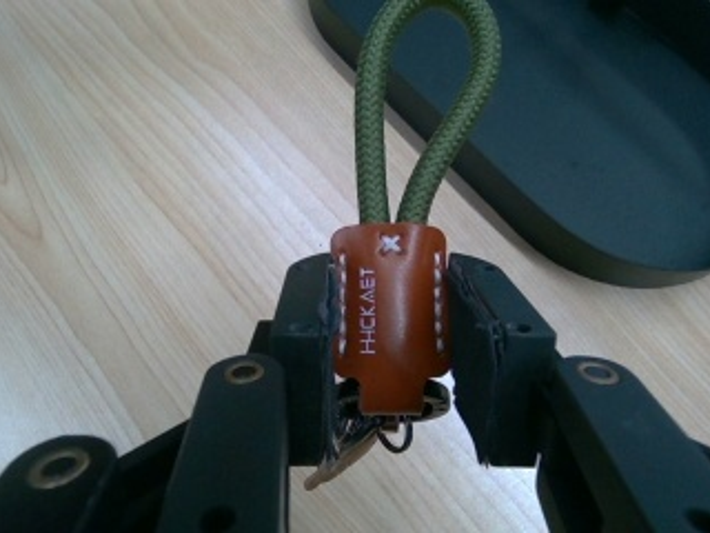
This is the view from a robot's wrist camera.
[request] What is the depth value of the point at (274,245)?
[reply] 0.235 m
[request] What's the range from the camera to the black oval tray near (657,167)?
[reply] 0.249 m
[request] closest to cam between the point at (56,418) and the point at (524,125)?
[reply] the point at (56,418)
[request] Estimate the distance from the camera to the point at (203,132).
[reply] 0.255 m
